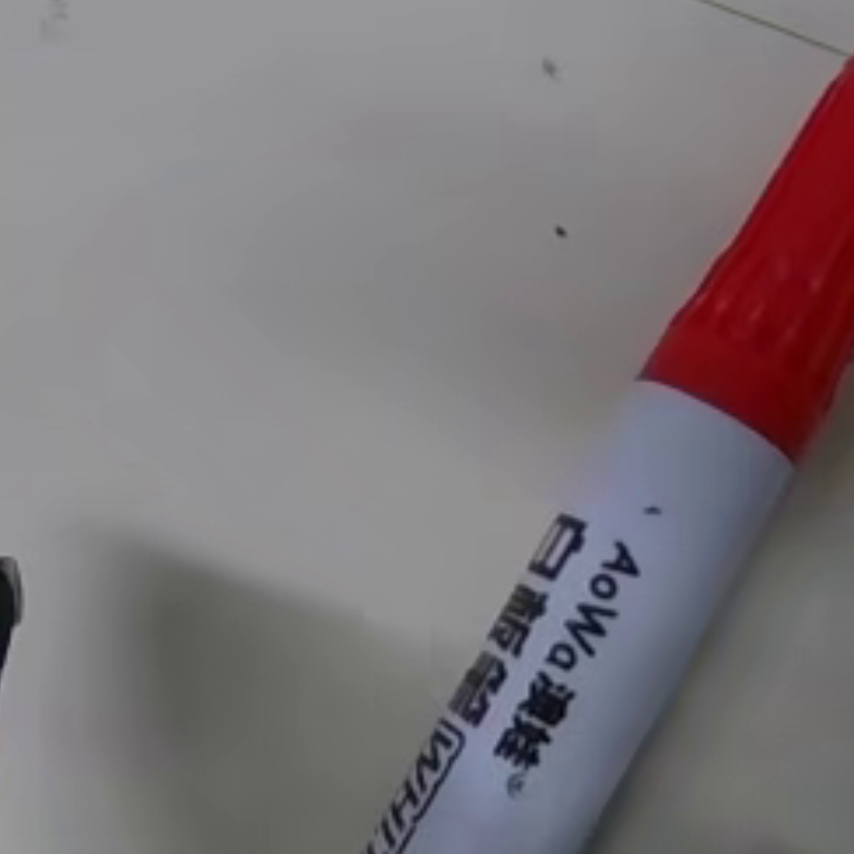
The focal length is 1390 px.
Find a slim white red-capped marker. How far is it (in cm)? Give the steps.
Position in the image: (603, 698)
Edge pixels: (485, 643), (647, 735)
Span in pixels = √((647 - 485)² + (735 - 643)²) = 186 px
Real span ≈ 1.3 cm
Depth = focal length · real span / span in pixels = 1390 · 1.3 / 186 = 9.7 cm
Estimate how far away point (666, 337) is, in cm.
11.0
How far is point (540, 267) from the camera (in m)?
0.120
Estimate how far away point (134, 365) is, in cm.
12.4
